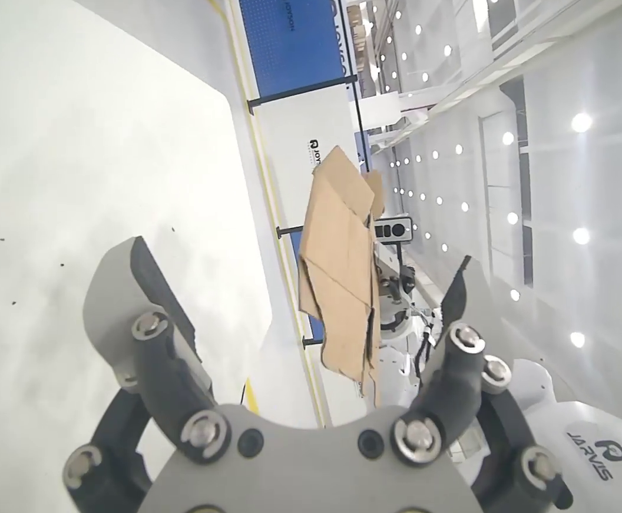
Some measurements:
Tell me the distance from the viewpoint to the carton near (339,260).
19 cm
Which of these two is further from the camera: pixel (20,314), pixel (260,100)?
Pixel (260,100)
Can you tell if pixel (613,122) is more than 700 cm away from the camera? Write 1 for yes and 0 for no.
0
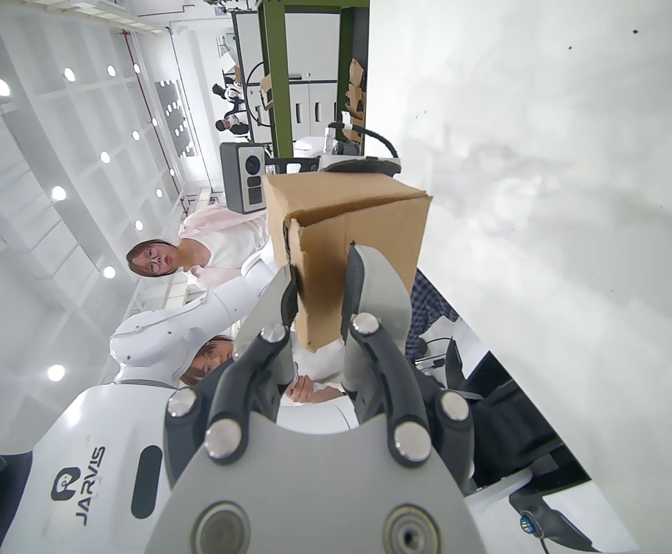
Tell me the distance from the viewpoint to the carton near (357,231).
13 cm
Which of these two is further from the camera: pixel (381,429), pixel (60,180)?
Pixel (60,180)
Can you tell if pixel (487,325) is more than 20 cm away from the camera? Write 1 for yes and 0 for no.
1
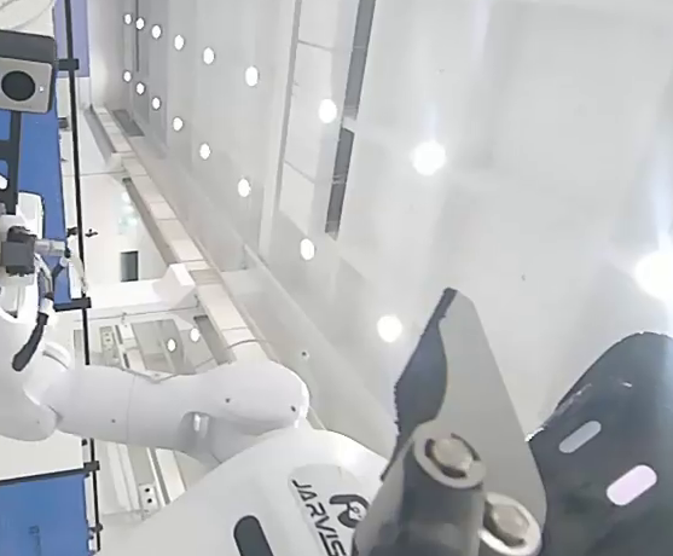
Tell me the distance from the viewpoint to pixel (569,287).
501 cm
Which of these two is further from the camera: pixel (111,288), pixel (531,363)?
Pixel (111,288)
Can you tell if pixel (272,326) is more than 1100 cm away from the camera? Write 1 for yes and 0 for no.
0
